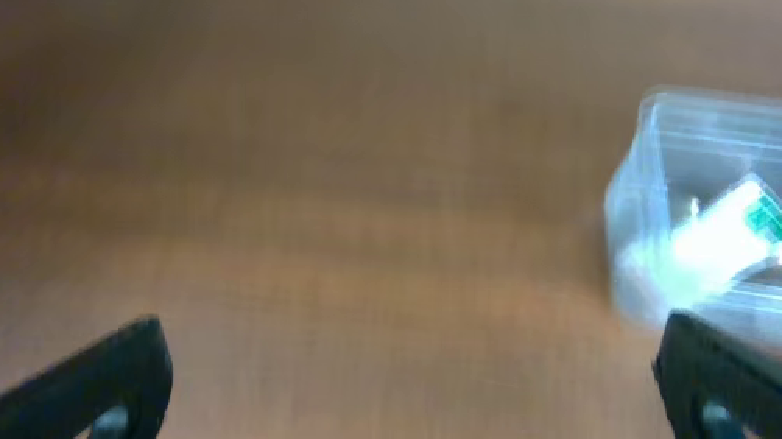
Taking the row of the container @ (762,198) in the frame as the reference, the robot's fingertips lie below it.
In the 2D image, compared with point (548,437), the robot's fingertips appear higher.
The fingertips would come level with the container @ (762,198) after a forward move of 0.232 m.
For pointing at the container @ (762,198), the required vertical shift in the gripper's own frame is down.
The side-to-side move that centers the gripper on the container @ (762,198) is 0.238 m right.
